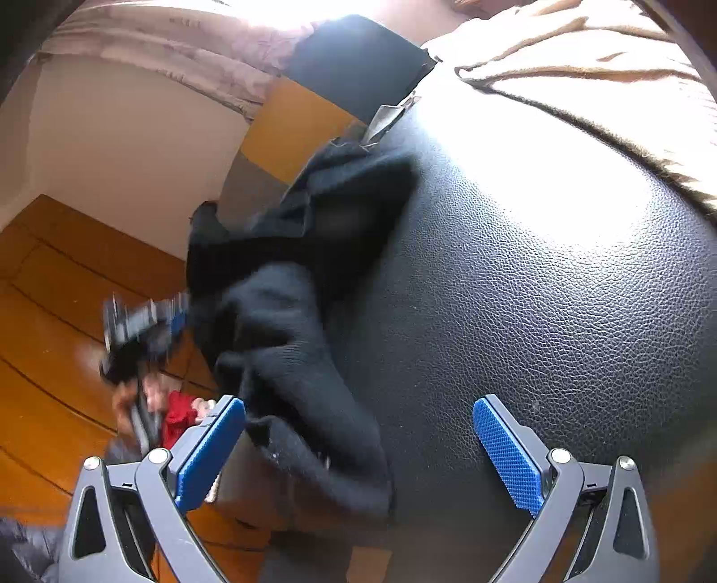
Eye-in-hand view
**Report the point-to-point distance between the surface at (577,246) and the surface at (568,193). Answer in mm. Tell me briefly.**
Around 37 mm, point to point.

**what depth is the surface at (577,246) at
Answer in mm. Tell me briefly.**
99 mm, roughly.

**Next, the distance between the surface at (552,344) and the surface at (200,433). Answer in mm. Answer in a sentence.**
The distance is about 143 mm.

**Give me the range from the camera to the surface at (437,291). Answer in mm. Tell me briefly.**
Somewhere near 182 mm.

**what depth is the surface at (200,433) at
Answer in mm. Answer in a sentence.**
The depth is 76 mm.

